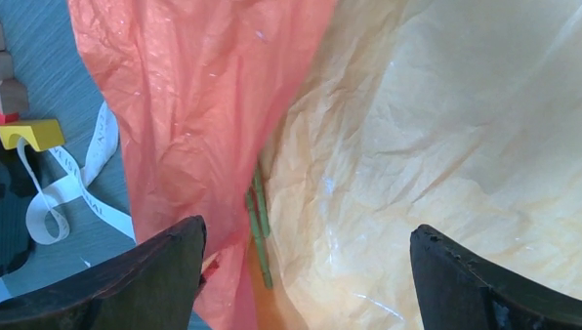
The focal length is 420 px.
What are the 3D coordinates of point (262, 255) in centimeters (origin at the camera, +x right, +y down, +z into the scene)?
(-2.0, 6.3, 29.2)

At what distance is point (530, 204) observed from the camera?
18.0cm

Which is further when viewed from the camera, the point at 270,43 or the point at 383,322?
the point at 383,322

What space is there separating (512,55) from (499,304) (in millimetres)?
127

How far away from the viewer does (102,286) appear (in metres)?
0.087

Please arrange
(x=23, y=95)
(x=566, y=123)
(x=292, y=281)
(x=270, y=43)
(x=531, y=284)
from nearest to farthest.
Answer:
(x=531, y=284), (x=566, y=123), (x=270, y=43), (x=292, y=281), (x=23, y=95)

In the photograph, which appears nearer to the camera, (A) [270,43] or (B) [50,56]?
(A) [270,43]

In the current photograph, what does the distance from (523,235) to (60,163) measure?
0.423m

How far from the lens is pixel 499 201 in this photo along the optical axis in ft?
0.615

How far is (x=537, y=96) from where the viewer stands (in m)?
0.168

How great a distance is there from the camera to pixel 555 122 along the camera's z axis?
167mm

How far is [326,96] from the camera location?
0.735 feet

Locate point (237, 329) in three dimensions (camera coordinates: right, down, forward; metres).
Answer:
(-0.039, 0.123, 0.312)

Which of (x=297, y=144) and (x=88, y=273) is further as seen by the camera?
(x=297, y=144)

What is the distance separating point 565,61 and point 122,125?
0.898 feet

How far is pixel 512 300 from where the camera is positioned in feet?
0.246

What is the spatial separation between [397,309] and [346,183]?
8.5 cm

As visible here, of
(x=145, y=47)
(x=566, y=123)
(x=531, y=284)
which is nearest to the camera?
(x=531, y=284)

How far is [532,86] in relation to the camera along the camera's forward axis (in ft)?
0.550

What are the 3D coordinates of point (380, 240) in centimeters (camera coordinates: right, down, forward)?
(5.1, 4.3, 23.6)

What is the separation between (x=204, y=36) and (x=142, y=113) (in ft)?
0.285

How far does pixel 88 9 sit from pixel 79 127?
6.48 inches

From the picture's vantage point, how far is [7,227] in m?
0.488
